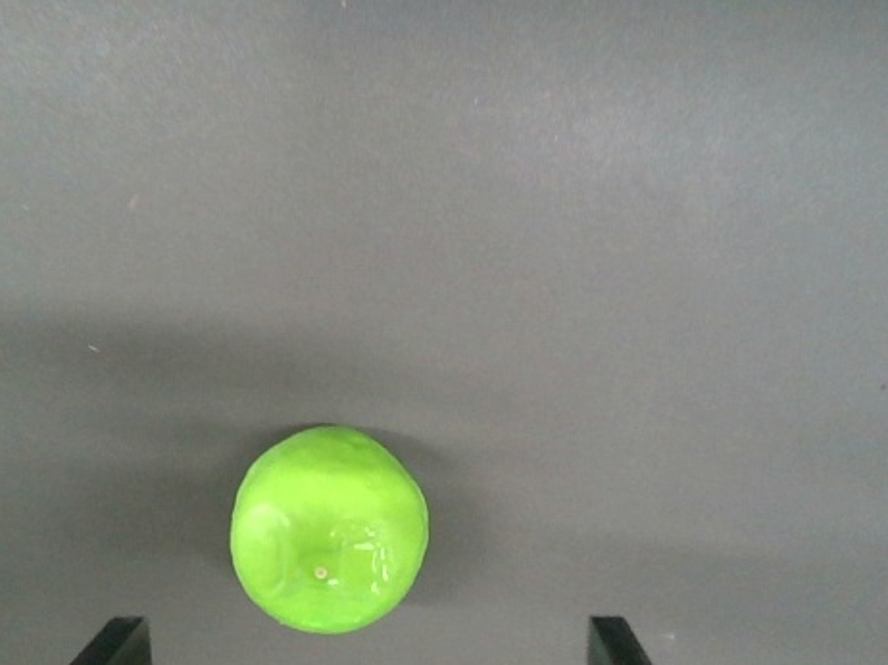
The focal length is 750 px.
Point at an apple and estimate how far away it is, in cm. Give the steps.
Location: (329, 529)
Opposite edges: (255, 603), (399, 459)
Size in the image = sqrt((399 - 255)**2 + (603 - 459)**2) = 204 px
Physical size ~ 7.3 cm
Depth = focal length * physical size / size in the image = 750 * 7.3 / 204 = 26.8 cm
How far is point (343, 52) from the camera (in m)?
0.282
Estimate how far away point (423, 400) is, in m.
0.313
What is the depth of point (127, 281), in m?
0.302
